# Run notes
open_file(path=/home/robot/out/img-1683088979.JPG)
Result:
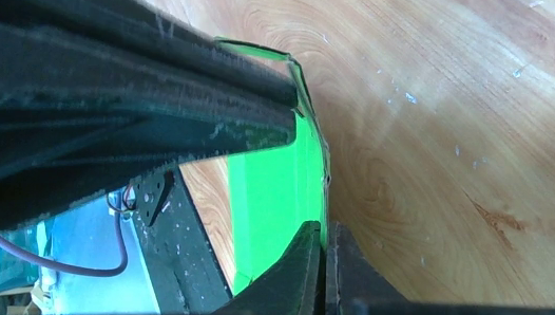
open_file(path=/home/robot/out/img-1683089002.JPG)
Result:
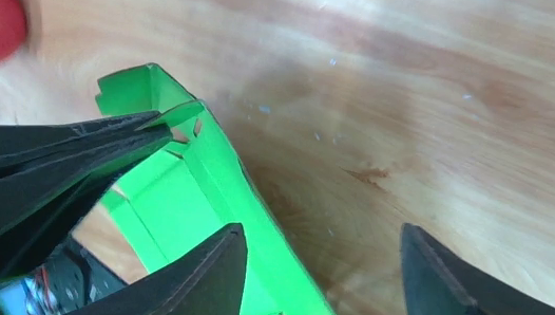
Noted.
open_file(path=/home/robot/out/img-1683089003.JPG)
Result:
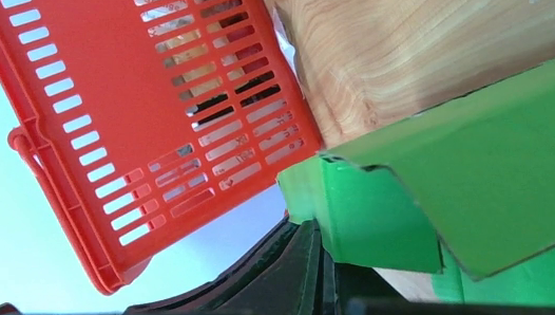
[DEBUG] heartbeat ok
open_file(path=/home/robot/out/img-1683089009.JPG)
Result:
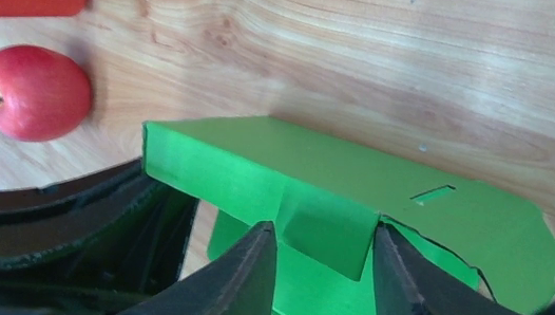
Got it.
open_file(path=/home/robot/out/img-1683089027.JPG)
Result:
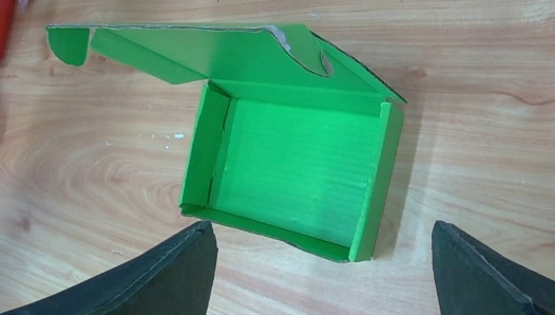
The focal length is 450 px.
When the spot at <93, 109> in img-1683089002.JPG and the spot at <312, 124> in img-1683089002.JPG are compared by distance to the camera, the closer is the spot at <312, 124> in img-1683089002.JPG.
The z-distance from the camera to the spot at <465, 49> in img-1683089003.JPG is 6.5 inches.
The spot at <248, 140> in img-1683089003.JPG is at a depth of 17.2 inches.
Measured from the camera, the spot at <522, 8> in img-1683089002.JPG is 6.5 inches away.
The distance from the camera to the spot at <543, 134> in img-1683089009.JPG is 6.5 inches.
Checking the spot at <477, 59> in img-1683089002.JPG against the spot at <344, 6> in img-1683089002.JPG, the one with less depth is the spot at <477, 59> in img-1683089002.JPG.
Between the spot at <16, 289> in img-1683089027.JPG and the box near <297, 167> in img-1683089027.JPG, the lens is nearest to the box near <297, 167> in img-1683089027.JPG.
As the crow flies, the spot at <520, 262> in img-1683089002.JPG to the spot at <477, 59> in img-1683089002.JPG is 3.5 inches.
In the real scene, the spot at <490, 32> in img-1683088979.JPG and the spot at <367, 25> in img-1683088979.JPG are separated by 3.0 inches, point to point.
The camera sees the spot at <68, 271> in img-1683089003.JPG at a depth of 28.7 inches.
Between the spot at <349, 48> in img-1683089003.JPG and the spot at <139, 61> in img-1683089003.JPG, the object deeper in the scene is the spot at <139, 61> in img-1683089003.JPG.
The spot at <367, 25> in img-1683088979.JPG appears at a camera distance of 9.7 inches.
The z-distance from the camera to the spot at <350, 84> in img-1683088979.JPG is 10.0 inches.
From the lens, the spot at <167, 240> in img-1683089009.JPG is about 8.8 inches away.
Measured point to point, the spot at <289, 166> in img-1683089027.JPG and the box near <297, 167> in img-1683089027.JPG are 0.2 inches apart.
